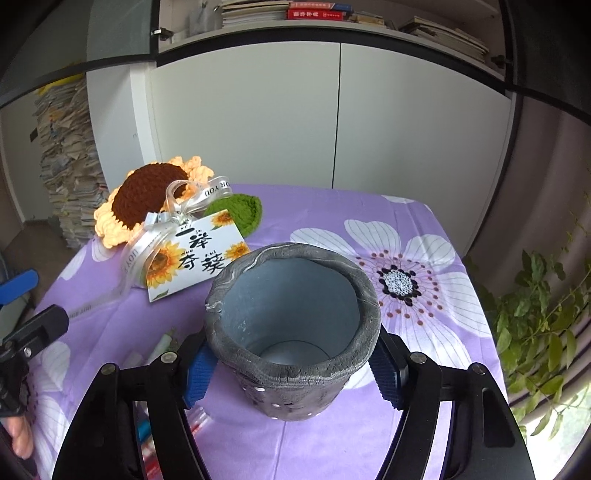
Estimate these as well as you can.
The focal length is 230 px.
Prompt: What's the depth to the spot at pixel 417,135? In centimetres, please. Roughly is fine. Don't use digits.
Response: Forty-six centimetres

Prompt: What's the camera depth reading for the spot at pixel 360,332? In centimetres, please. Roughly is fine. Don't use digits.
Response: Eight centimetres

Prompt: Distance from the spot at pixel 417,135 to the spot at pixel 263,75? In centimetres, please. Roughly is fine. Don't use digits.
Response: Forty-one centimetres

Prompt: How far do you reckon the spot at pixel 375,363 is from the spot at pixel 237,364? In centimetres, please. Roughly is fine. Don't use digits.
Response: Six centimetres

Prompt: How far is the spot at pixel 105,191 from the spot at pixel 366,196? In centimetres, please. Roughly is fine. Don't use digits.
Response: One hundred one centimetres

Prompt: Guess how far the spot at pixel 263,75 is from the lens. In centimetres, please. Roughly is fine. Don't use digits.
Response: Forty-two centimetres

Prompt: Which object, the spot at pixel 105,191 or the spot at pixel 366,196, has more distance to the camera?
Response: The spot at pixel 105,191

